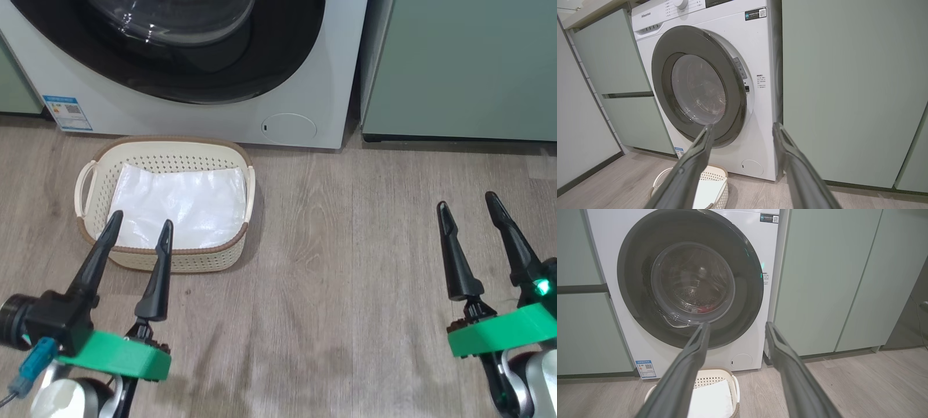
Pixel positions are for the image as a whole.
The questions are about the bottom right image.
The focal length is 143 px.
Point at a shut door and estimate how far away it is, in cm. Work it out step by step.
Pixel: (635, 305)
Edge pixels: (617, 279), (762, 279)
Size in the image = 762 - 617 = 145 px
True size ≈ 49.7 cm
Distance from the camera = focal length · true size / size in the image = 143 · 49.7 / 145 = 49.0 cm
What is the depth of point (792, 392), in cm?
6.2
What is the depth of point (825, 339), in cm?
78.8
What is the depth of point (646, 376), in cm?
68.0
